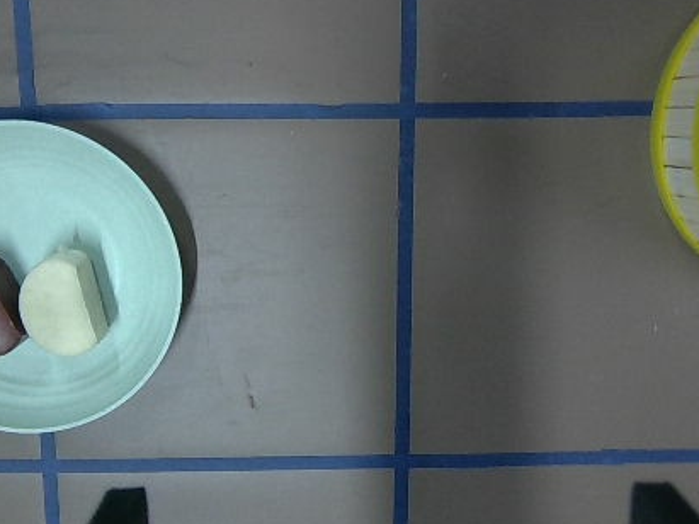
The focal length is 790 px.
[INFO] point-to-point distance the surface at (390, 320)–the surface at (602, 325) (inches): 6
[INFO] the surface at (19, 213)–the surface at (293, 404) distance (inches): 9
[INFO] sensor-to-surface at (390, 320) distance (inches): 21
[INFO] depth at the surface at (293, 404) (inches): 21
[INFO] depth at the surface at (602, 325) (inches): 21
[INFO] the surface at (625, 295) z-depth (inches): 21
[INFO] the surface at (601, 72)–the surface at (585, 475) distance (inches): 11
